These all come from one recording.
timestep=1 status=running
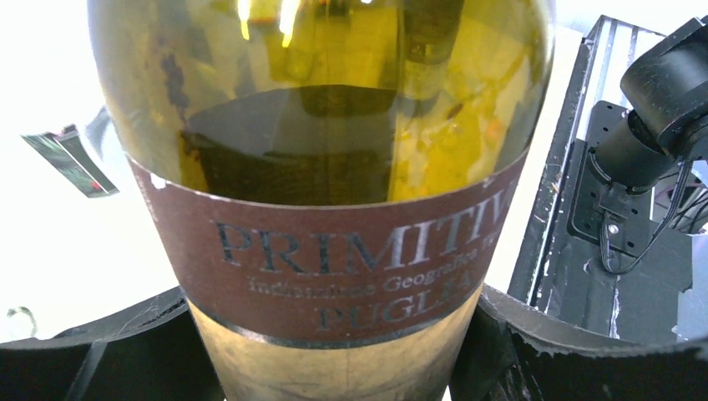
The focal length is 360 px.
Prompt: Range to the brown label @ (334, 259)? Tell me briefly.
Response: Depth: 5.3 cm.

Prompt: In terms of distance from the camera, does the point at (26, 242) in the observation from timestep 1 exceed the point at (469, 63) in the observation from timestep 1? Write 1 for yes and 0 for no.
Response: 1

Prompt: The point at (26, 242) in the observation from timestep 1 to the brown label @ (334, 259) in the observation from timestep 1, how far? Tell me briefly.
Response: ~38.4 cm

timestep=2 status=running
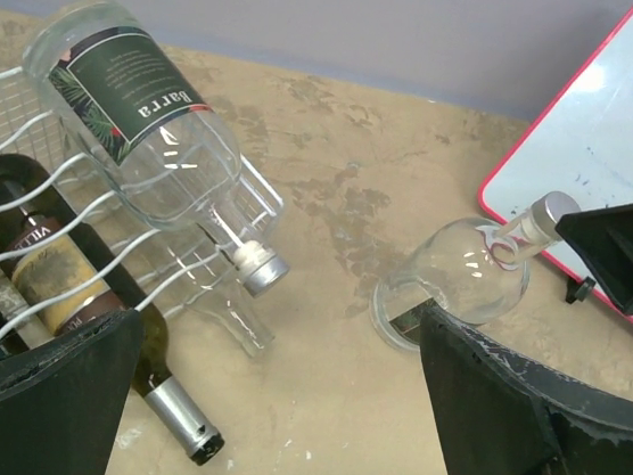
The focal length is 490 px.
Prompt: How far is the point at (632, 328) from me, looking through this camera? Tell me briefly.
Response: About 64.7 cm from the camera.

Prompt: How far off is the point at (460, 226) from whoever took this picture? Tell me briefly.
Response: Around 42.6 cm.

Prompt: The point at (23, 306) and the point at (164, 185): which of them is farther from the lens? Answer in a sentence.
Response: The more distant is the point at (23, 306).

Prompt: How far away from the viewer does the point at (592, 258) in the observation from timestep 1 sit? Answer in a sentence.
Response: That's 33.1 cm.

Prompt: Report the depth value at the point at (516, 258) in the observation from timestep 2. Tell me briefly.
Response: About 38.9 cm.

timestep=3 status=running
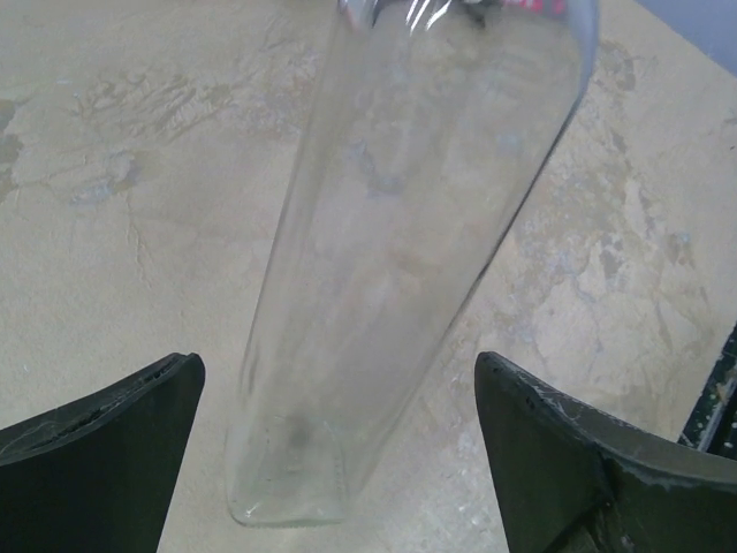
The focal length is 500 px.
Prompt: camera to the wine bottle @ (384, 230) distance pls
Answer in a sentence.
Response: I'd estimate 31.4 cm.

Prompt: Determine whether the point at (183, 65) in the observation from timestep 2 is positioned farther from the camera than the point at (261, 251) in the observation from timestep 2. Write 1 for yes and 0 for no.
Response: 1

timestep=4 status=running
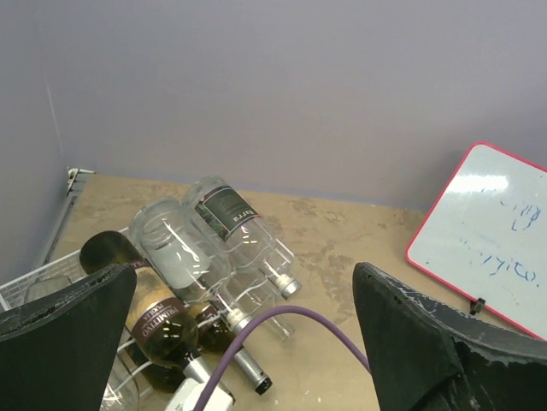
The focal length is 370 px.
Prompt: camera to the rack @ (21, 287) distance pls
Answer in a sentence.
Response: It's roughly 46.2 cm from the lens.

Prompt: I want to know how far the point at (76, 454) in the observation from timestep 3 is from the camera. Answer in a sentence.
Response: I'd estimate 8.3 cm.

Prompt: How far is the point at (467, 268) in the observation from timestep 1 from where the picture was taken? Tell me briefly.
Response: About 6.4 cm from the camera.

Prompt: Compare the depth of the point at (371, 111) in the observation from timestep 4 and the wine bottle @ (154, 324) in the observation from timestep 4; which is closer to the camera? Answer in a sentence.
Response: The wine bottle @ (154, 324) in the observation from timestep 4 is nearer the lens.

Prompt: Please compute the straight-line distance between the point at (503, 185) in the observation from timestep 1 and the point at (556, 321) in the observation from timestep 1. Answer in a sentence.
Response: It's about 4.6 cm.

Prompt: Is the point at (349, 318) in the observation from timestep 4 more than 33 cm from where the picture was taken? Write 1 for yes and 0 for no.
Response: 1

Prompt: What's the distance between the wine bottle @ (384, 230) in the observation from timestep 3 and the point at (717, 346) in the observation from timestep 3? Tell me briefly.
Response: approx 24.4 cm

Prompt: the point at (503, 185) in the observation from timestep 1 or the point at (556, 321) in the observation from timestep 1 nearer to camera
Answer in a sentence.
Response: That's the point at (503, 185) in the observation from timestep 1.

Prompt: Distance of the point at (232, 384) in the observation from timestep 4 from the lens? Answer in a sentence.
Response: I'd say 57.7 cm.

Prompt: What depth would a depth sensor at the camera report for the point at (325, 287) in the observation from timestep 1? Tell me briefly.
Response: Estimated at 5.6 cm.

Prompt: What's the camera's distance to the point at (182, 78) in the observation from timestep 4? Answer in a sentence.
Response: I'd say 69.3 cm.

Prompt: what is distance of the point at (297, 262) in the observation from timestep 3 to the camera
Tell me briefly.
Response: Close to 29.2 cm.

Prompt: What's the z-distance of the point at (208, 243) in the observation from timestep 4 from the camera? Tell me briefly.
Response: 55.1 cm, roughly.

